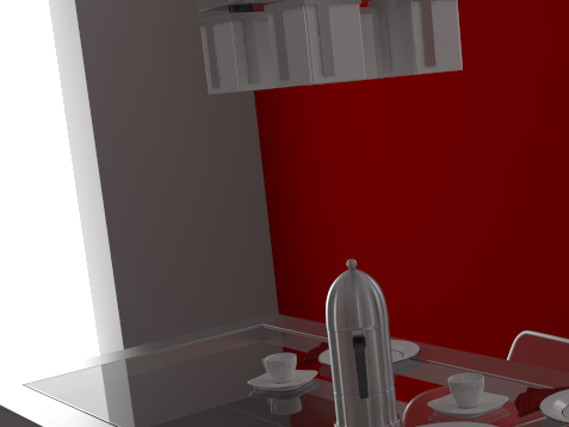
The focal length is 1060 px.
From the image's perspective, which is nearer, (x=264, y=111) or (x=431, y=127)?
(x=431, y=127)

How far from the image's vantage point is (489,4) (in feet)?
13.3

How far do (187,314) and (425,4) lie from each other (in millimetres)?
3833

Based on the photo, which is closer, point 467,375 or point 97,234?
point 467,375

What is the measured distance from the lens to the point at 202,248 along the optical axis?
211 inches

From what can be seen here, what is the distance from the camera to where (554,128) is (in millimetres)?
3862

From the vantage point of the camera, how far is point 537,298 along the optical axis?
4.05 meters

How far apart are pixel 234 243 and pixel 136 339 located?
710 mm

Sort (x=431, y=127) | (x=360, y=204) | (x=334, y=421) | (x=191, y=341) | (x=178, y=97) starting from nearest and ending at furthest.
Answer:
(x=334, y=421) → (x=191, y=341) → (x=431, y=127) → (x=360, y=204) → (x=178, y=97)

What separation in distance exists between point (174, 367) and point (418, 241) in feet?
7.99

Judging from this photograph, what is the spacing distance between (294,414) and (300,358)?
397 millimetres

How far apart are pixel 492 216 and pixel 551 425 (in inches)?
102

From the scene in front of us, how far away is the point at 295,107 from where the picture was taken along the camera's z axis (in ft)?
17.1

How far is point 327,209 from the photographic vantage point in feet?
16.8

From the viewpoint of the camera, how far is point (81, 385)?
225 cm

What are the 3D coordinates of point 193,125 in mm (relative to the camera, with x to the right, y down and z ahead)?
(-445, -431, 5316)

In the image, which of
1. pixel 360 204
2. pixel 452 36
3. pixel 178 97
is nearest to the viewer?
pixel 452 36

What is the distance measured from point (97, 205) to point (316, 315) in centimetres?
120

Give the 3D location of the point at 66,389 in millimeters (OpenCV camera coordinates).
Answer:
(-456, 369, 2236)

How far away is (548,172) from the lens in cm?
392

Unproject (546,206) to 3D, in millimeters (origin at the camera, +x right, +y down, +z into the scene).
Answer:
(990, -26, 3944)

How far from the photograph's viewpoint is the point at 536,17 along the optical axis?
3863 mm

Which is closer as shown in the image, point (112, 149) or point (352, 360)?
point (352, 360)
